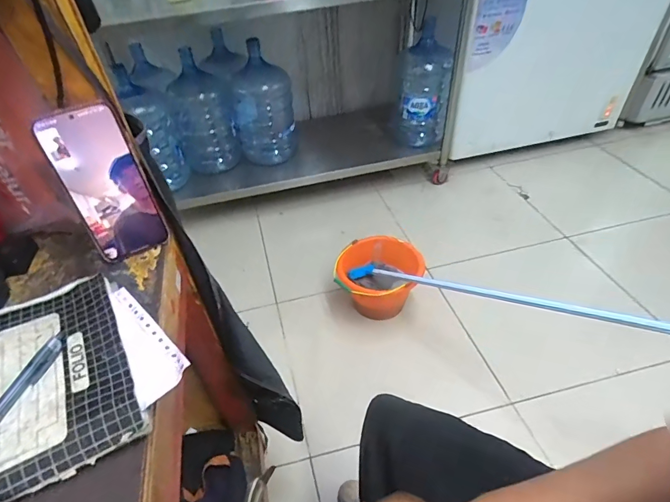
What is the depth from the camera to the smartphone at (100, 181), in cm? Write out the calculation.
Edges: (66, 109), (140, 250)
Actual span parallel to the image plane: about 17.3 cm
Span in the image = sqrt((140 - 66)^2 + (250 - 109)^2) = 159 px
Focal length: about 400 px
Depth = focal length * actual span / span in the image = 400 * 17.3 / 159 = 43.5 cm
